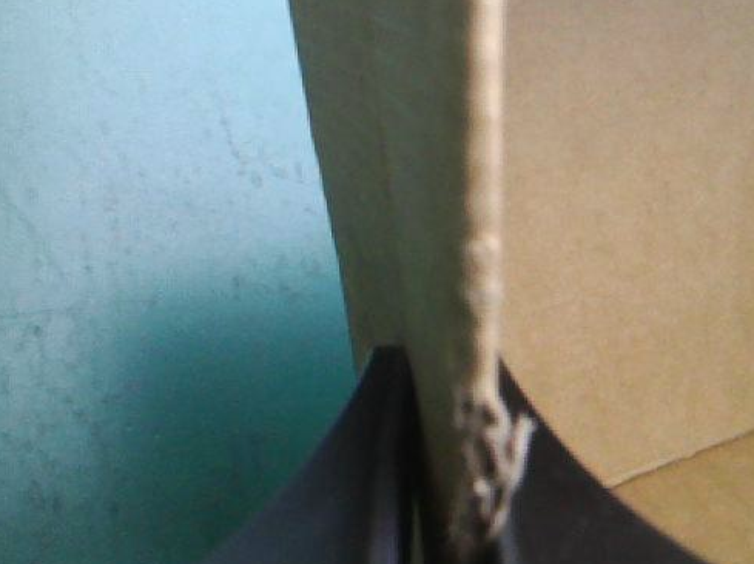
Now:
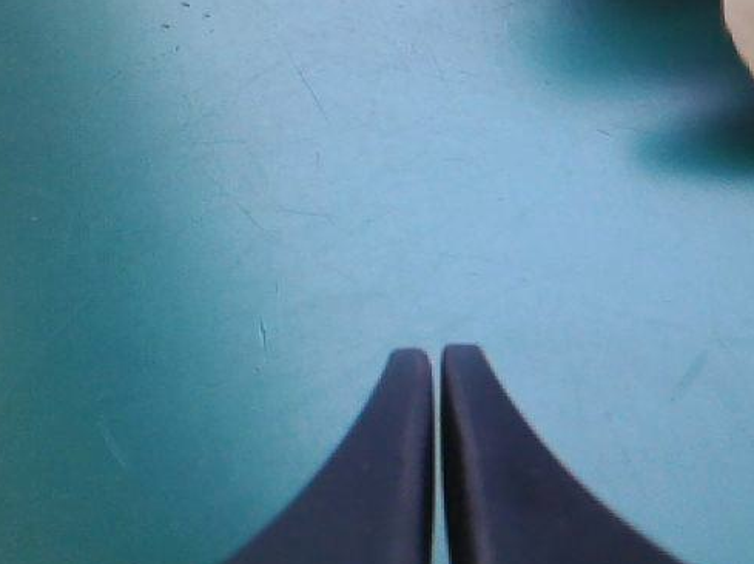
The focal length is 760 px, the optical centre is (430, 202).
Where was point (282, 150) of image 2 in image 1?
out of view
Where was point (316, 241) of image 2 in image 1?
out of view
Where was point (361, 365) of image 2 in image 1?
out of view
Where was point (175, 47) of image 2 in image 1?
out of view
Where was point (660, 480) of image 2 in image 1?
out of view
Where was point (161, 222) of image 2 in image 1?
out of view
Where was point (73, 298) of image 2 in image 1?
out of view
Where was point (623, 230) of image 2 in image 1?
out of view
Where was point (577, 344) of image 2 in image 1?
out of view
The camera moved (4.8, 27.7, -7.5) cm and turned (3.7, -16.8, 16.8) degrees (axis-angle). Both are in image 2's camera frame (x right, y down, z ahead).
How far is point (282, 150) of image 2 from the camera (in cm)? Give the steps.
Same point in image 1: out of view, so can't triangulate
Depth by eye ~ 28.5 cm
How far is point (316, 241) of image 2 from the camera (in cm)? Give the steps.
Same point in image 1: out of view, so can't triangulate
Depth by eye ~ 26.8 cm
